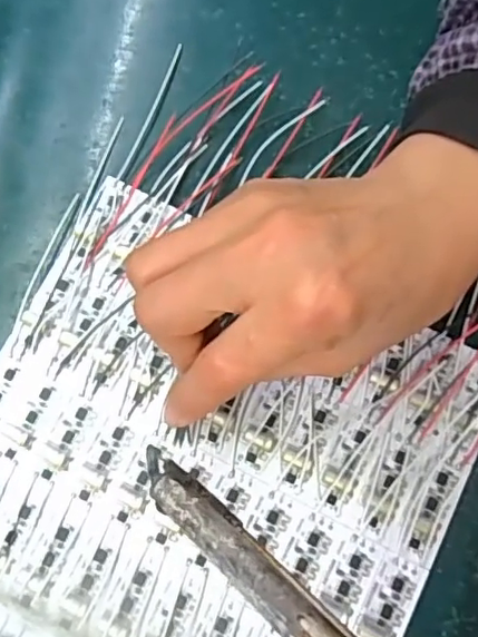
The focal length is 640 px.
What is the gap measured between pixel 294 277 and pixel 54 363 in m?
0.124

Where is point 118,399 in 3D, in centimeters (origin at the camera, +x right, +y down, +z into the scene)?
(-5.2, 3.5, 26.9)

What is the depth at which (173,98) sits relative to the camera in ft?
1.027

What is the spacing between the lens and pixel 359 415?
0.279 m

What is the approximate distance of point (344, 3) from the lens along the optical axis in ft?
1.119

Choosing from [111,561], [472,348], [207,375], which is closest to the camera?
[207,375]

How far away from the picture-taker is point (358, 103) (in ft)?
1.063

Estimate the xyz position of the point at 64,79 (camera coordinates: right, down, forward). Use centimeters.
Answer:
(-8.8, -11.9, 31.4)

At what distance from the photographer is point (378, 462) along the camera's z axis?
27.4 cm

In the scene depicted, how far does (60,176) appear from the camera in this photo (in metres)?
0.298

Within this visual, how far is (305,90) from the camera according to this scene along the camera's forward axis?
0.324 m

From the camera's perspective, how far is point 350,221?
8.63 inches

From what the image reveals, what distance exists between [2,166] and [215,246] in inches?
5.53

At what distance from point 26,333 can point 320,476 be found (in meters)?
0.138

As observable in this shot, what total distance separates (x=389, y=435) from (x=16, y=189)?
7.90 inches

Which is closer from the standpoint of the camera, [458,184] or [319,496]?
[458,184]

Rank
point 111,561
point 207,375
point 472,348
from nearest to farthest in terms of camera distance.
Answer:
point 207,375, point 111,561, point 472,348

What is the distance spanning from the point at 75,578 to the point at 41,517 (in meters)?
0.028

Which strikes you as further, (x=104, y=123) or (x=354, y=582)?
(x=104, y=123)

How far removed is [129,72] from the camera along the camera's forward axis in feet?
1.041

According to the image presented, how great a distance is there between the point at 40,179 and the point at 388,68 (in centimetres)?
17.8

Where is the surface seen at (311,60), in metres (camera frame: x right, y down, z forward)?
(0.034, -0.126, 0.329)

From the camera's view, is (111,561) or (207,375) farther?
(111,561)
